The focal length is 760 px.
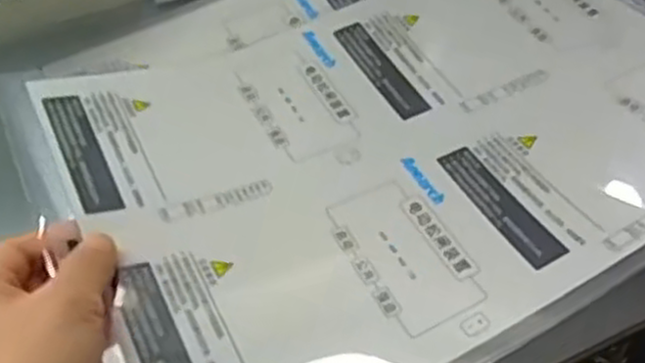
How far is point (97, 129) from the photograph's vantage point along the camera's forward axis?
0.447 metres

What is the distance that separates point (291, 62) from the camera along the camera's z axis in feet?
1.624

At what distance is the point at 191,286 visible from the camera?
0.367 m

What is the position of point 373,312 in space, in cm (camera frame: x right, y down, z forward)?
(2.4, 6.2, 34.9)

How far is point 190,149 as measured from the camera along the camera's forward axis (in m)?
0.440

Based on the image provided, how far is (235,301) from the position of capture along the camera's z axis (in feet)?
1.189

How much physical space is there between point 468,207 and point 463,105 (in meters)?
0.083

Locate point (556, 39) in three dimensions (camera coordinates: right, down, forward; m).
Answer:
(0.150, -0.089, 0.480)

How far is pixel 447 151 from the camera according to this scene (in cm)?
42.3

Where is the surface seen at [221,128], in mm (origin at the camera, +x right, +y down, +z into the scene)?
(-56, -29, 455)

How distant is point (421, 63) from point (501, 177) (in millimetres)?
111

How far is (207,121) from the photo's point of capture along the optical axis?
46.0 cm

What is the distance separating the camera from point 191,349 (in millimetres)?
341

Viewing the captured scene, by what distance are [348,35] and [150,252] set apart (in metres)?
0.207

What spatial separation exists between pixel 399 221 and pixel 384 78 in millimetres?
118

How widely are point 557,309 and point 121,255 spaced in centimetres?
20.8

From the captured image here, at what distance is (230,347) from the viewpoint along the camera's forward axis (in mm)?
341

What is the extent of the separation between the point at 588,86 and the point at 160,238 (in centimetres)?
25.4
